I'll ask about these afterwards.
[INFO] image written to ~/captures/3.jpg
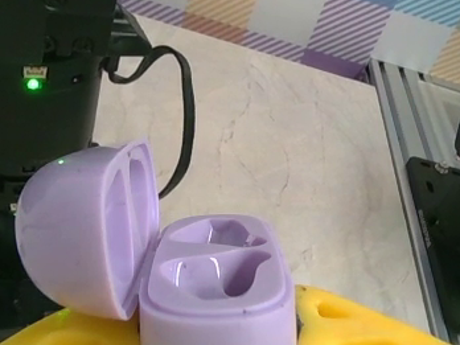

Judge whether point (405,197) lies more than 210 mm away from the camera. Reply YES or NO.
YES
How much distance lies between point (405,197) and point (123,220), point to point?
472 mm
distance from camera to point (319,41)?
707 mm
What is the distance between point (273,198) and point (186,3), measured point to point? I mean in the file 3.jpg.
357 mm
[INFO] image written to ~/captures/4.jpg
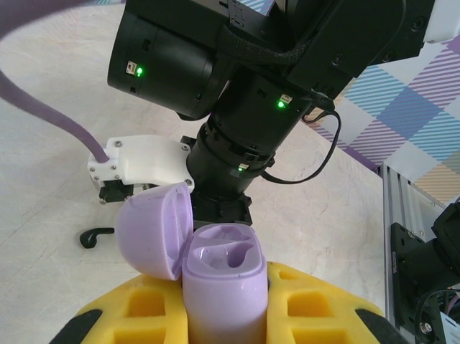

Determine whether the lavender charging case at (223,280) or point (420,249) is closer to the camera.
the lavender charging case at (223,280)
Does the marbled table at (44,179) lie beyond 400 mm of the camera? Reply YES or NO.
NO
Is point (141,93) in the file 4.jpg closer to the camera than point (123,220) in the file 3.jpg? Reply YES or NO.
NO
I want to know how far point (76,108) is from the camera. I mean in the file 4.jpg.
367 mm
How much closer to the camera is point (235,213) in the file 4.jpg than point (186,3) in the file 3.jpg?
458 mm
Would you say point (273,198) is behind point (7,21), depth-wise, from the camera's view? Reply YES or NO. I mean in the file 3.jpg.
YES
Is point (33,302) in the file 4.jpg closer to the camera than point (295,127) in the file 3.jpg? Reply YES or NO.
YES
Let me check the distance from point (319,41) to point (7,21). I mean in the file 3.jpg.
623 mm
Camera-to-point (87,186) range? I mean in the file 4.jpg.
299 mm
